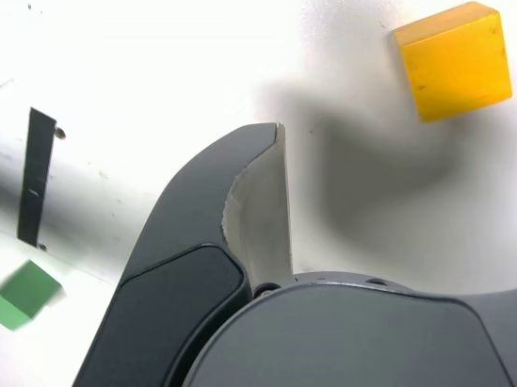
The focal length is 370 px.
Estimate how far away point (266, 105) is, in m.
0.230
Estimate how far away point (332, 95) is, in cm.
21.9
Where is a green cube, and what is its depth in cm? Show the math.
Location: (19, 292)
Endpoints: (5, 280), (36, 313)
Apparent size = √((36 − 5)² + (313 − 280)²) = 45 px
True size ≈ 4.0 cm
Distance = focal length × true size ÷ apparent size = 370 × 4.0 ÷ 45 = 32.9 cm
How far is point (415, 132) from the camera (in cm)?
22.2
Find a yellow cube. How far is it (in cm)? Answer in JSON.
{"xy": [453, 59], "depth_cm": 16.0}
